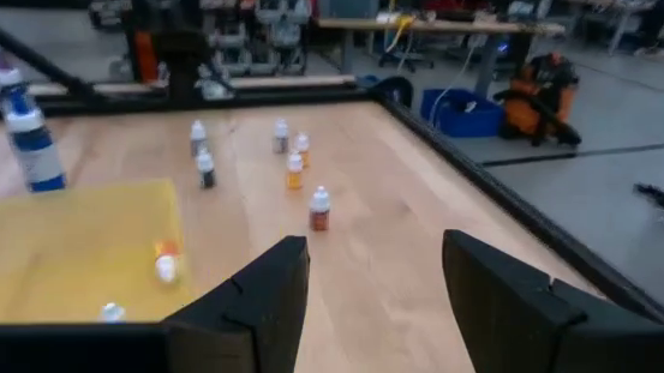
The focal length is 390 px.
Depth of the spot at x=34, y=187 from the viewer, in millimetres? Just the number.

425

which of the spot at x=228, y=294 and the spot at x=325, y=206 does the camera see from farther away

spot at x=325, y=206

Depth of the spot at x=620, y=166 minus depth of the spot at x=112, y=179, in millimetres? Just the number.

1814

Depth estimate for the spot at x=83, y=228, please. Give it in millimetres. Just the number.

359

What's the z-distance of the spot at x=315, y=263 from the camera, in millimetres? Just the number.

361

